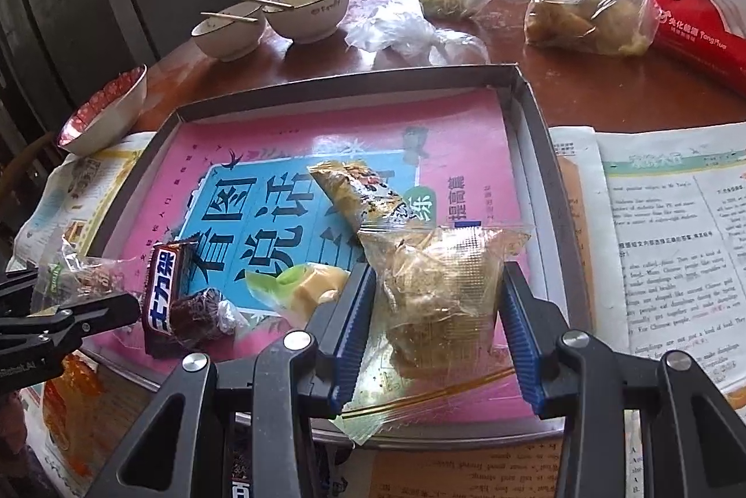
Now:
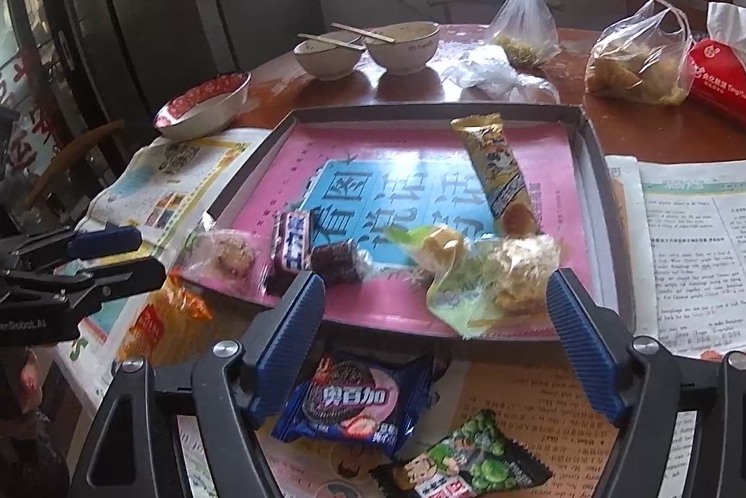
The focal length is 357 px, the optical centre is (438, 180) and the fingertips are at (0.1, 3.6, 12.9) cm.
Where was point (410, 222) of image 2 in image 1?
[294, 248]
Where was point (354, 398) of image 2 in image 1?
[243, 495]
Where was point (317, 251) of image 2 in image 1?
[177, 308]
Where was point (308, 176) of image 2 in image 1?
[190, 190]
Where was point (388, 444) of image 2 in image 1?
out of view
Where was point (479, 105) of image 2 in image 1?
[385, 74]
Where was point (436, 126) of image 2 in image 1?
[333, 106]
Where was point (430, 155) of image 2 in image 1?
[325, 147]
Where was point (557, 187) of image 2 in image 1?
[487, 180]
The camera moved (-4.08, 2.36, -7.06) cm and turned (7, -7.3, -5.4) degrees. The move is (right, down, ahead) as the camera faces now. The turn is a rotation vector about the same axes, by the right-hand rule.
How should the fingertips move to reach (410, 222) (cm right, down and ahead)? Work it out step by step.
In image 1: (294, 248)
Lens distortion: too large to triangulate
Depth ≈ 26.0 cm
Right of the camera = (x - centre x) × depth / focal length = (410 - 438) × 26.0 / 357 = -2.0 cm
Down from the camera = (y - centre y) × depth / focal length = (222 - 180) × 26.0 / 357 = 3.1 cm
From the fingertips = (right, down, depth) - fingertips = (-2.0, 3.1, 26.0) - (0.1, 3.6, 12.9) = (-2.1, -0.5, 13.1) cm
Would closing now pinch that exact spot? no
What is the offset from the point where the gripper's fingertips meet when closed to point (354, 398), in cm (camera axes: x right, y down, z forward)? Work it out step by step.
In image 1: (243, 495)
Lens distortion: too large to triangulate
Depth ≈ 15.1 cm
Right of the camera ≈ -4.2 cm
Down from the camera ≈ 10.9 cm
From the fingertips = (right, down, depth) - fingertips = (-4.2, 10.9, 15.1) - (0.1, 3.6, 12.9) = (-4.3, 7.3, 2.2) cm
Would closing now pinch that exact spot? no
